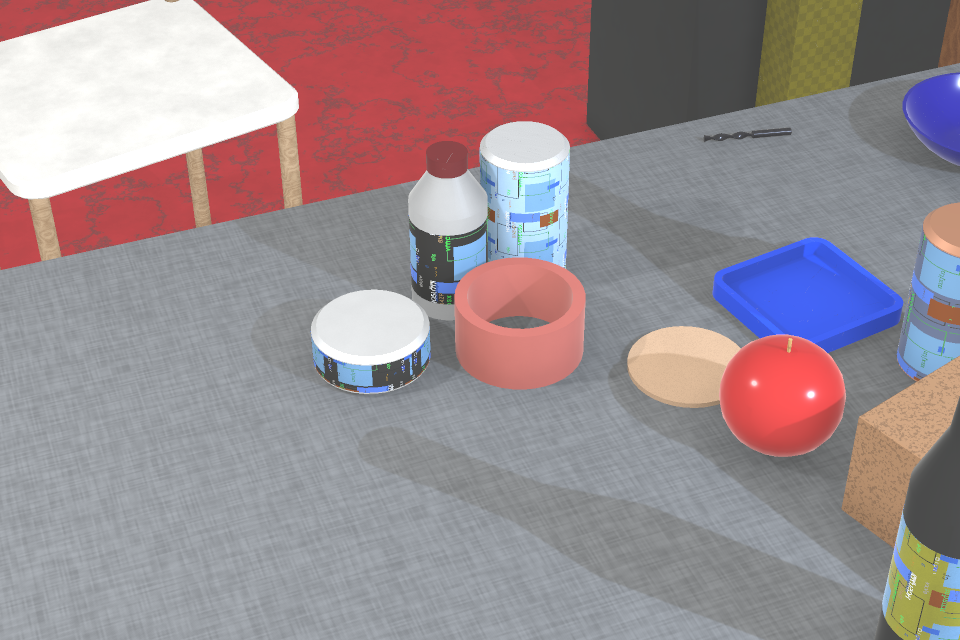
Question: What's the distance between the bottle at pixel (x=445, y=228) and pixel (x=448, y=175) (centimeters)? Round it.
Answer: 4 centimetres

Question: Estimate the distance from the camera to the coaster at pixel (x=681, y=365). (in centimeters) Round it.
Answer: 114 centimetres

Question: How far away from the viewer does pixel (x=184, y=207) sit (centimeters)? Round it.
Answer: 290 centimetres

